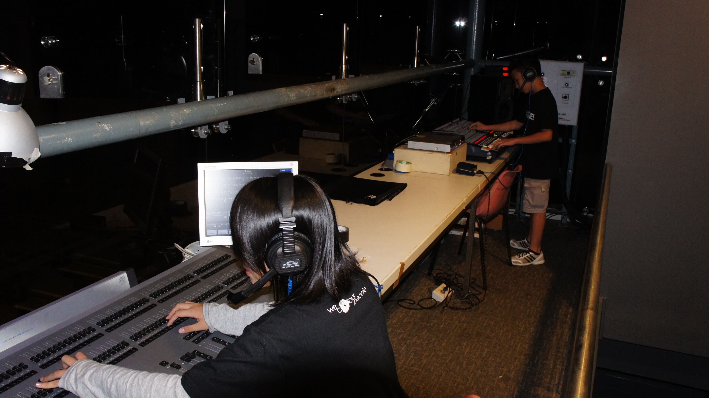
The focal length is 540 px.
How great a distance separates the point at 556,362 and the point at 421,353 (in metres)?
0.67

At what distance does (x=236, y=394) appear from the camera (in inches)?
39.9

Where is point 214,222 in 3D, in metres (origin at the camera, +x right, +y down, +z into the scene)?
(-0.48, 0.08, 1.87)

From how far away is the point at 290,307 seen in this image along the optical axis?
1101mm

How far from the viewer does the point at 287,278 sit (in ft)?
3.84

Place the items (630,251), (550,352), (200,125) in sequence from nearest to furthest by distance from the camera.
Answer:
(200,125), (550,352), (630,251)

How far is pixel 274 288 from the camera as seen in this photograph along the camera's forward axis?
1295 millimetres

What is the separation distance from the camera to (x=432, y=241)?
2.28 meters

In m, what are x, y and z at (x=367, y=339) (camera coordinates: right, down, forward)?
(0.03, 0.31, 1.19)

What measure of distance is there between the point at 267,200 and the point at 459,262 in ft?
9.59

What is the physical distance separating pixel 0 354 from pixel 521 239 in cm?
374

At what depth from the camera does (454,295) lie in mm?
3340

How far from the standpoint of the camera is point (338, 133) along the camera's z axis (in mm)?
2902

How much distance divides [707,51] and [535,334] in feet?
6.36

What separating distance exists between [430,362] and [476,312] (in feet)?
2.07

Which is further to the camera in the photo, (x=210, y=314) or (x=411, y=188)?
(x=411, y=188)

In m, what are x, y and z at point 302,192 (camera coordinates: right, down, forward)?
(-0.11, -0.01, 1.13)

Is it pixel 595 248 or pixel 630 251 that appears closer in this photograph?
pixel 595 248

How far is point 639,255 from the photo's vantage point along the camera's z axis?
139 inches

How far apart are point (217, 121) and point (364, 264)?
70cm

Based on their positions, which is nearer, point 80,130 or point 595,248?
point 80,130

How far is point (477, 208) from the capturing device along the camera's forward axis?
334 cm

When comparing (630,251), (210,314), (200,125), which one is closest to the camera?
(210,314)
